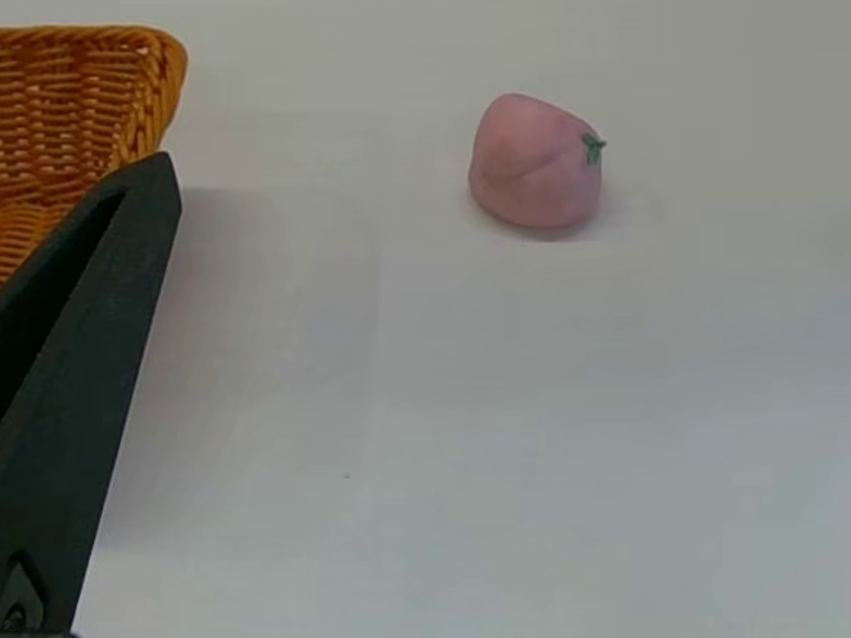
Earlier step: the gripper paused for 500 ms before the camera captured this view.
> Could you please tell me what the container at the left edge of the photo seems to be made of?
It seems to be made of woven wicker or a similar rattan-like material.
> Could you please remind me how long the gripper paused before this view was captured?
500 ms
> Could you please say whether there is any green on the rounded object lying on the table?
Yes, there is.
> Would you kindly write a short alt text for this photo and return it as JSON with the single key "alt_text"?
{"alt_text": "A pink, peach-like toy fruit on a pale surface, with a woven basket and a dark gripper part at the left."}
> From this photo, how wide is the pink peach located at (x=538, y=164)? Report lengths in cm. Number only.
5.4
